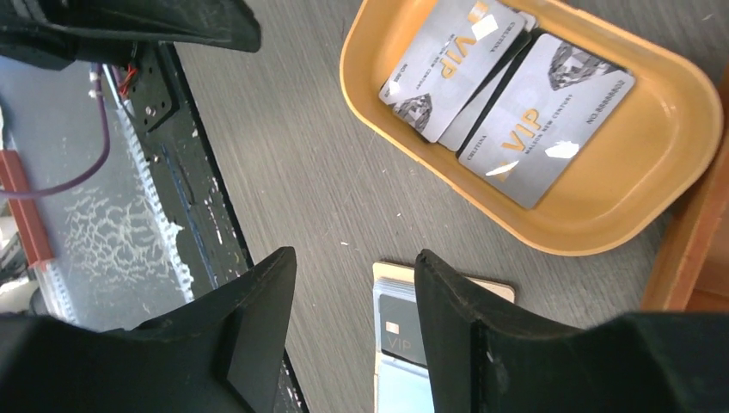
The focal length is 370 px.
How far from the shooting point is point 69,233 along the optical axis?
584 millimetres

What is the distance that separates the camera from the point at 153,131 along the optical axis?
41.8 centimetres

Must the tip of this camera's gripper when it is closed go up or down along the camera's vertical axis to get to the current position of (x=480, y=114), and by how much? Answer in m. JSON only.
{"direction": "up", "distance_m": 0.077}

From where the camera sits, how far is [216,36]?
15.2 centimetres

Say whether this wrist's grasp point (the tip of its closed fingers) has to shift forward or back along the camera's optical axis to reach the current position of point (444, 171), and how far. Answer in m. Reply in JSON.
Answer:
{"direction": "forward", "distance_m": 0.068}

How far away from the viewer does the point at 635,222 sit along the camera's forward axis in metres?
0.17

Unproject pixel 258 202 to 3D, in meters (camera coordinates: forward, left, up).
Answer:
(0.355, 0.097, 0.008)

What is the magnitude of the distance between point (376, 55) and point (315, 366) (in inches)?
10.89

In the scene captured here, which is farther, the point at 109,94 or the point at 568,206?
the point at 109,94

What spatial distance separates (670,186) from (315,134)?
0.761 feet

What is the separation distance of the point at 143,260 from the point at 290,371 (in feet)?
0.83

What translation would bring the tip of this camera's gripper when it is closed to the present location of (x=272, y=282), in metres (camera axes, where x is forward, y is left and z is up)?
(-0.040, 0.023, -0.003)

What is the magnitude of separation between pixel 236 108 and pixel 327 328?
0.721 ft

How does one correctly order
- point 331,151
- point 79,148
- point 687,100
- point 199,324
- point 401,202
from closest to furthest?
1. point 199,324
2. point 687,100
3. point 401,202
4. point 331,151
5. point 79,148

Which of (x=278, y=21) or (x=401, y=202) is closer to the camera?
(x=401, y=202)

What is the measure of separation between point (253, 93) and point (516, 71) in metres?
0.23

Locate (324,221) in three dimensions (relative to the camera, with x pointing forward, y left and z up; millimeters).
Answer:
(316, 30, -9)

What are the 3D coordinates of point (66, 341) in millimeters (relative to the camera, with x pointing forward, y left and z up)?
(38, 30, -13)

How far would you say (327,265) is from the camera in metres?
0.32

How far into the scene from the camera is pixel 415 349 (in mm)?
274

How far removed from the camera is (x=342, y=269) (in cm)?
31.5

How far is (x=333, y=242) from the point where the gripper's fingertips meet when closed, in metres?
0.17

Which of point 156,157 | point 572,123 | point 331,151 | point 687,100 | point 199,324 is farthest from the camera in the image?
point 156,157

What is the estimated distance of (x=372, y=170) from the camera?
28.4 centimetres

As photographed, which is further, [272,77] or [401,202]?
[272,77]

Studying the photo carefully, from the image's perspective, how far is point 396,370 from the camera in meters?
0.29

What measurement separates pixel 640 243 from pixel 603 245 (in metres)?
0.05
